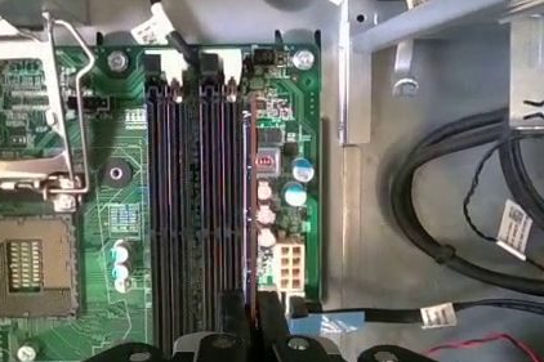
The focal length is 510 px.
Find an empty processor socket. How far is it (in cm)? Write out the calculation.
Pixel: (23, 272)
Edge pixels: (25, 218), (25, 316)
Apparent span = 316 - 218 = 98 px
Real span: about 4.0 cm
Distance from the camera = focal length * real span / apparent span = 510 * 4.0 / 98 = 20.8 cm
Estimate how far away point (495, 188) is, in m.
0.22
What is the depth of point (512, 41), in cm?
15.7
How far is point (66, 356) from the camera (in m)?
0.21
